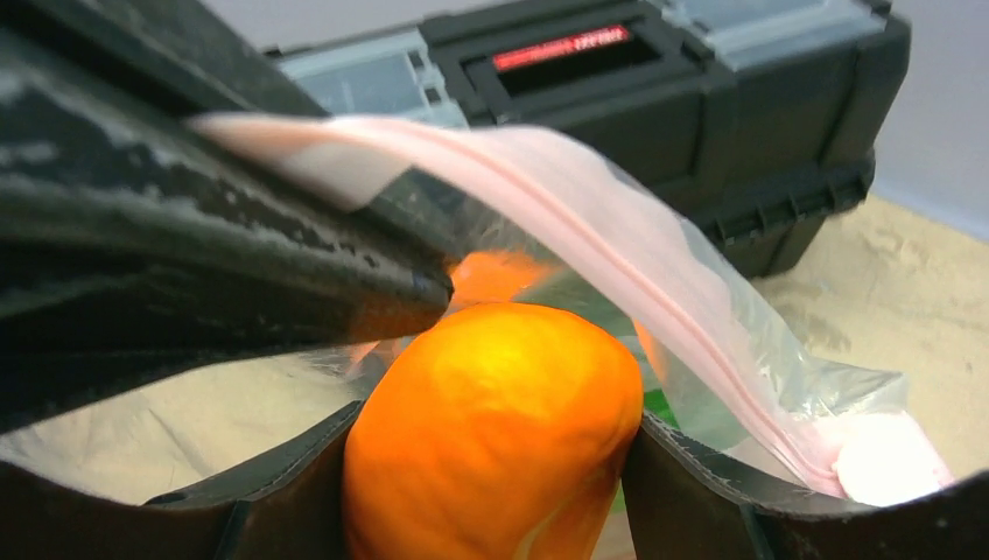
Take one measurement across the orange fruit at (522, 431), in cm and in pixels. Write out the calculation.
Real span ≈ 6.0 cm
Edges: (351, 431), (636, 431)
Span in the image = 636 - 351 = 285 px
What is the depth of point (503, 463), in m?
0.089
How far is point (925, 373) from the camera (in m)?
0.373
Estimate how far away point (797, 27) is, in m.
0.299
